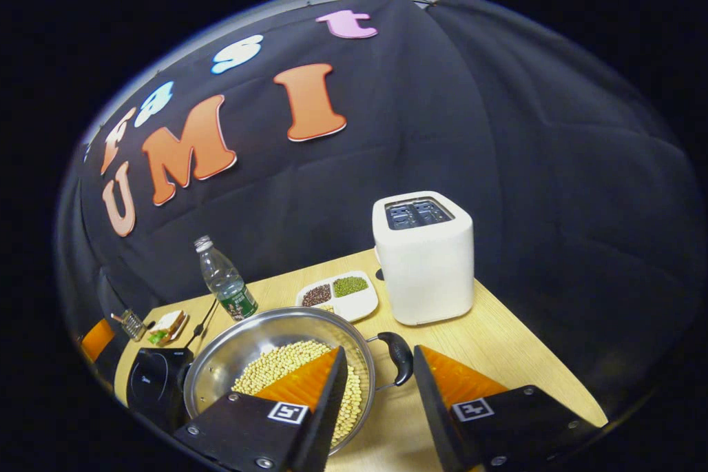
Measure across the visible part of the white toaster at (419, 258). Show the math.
True size ≈ 11.4 cm
Edge pixels: (378, 263), (474, 252)
Size in pixels = √((474 − 378)² + (263 − 252)²) = 97 px
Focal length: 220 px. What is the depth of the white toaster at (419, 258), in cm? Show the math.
Depth = focal length × true size ÷ size in pixels = 220 × 11.4 ÷ 97 = 25.9 cm
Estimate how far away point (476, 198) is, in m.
0.64
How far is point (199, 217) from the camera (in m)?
0.48
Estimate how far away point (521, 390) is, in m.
0.06
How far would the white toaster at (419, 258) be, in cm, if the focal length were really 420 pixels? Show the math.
Depth = focal length × true size ÷ size in pixels = 420 × 11.4 ÷ 97 = 49.4 cm
